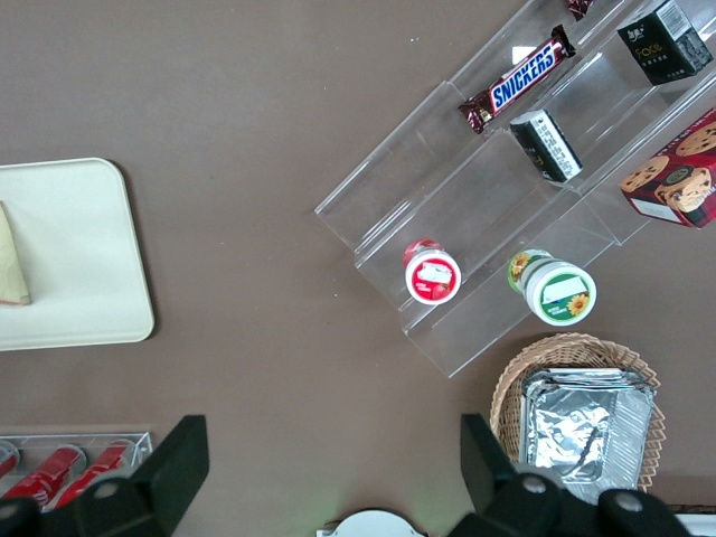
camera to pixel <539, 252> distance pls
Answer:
440mm.
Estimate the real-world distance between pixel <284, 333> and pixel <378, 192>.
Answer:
237mm.
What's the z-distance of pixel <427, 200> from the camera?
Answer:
561mm.
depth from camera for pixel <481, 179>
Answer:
566mm.
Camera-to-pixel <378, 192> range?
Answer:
571mm.
